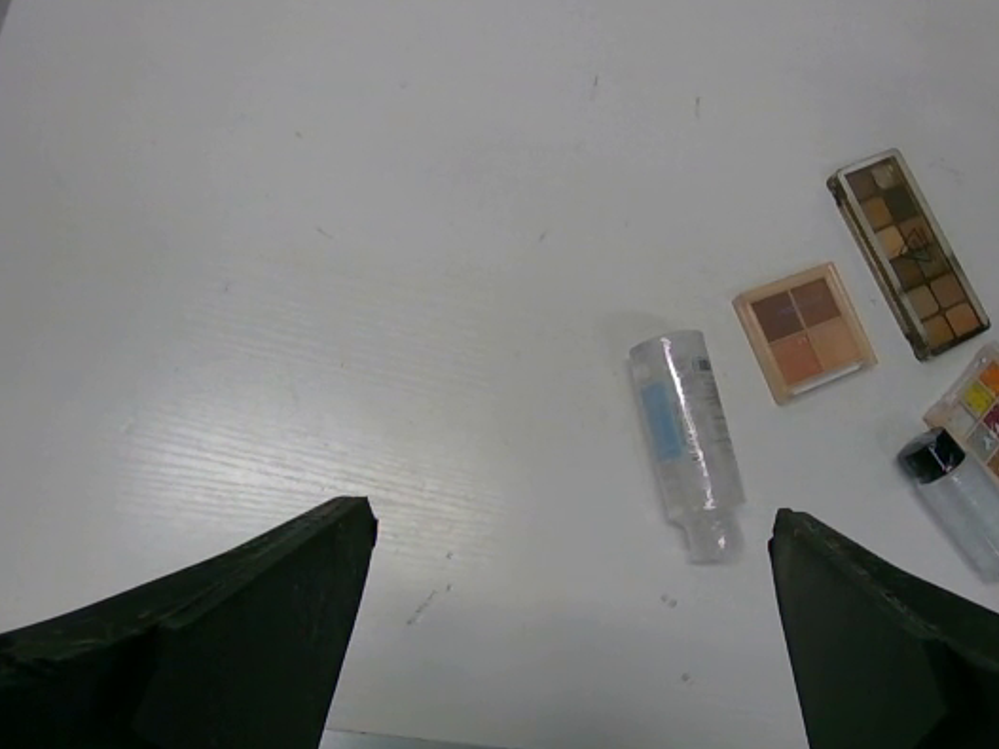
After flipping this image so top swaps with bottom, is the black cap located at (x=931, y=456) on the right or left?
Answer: right
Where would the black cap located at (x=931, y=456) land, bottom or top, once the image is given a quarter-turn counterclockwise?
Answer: top
